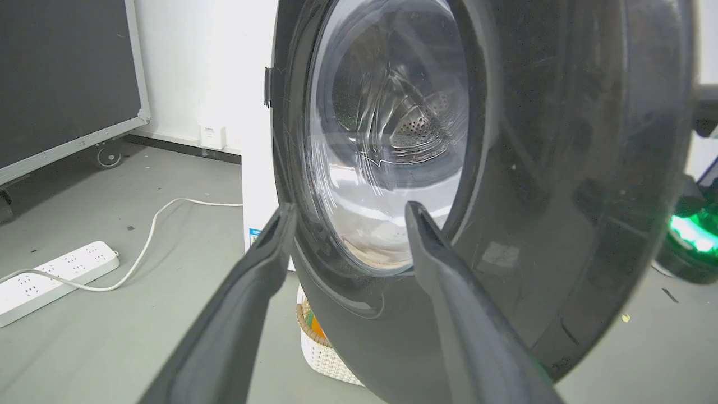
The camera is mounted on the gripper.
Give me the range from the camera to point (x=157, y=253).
71.8 centimeters
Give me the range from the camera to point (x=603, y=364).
63.6 centimeters
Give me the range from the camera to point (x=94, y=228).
76.0 centimeters
